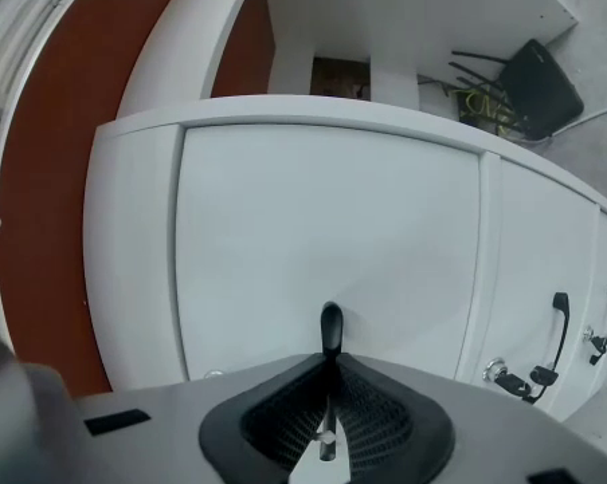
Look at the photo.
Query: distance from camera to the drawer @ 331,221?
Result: 11.7 centimeters, roughly.
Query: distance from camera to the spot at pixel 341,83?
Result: 57.7 centimeters, roughly.
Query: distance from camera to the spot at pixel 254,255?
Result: 11.8 centimeters, roughly.
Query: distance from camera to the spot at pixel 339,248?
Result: 11.7 centimeters, roughly.
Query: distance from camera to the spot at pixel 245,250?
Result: 11.8 centimeters, roughly.
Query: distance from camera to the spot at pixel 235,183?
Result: 11.7 centimeters, roughly.
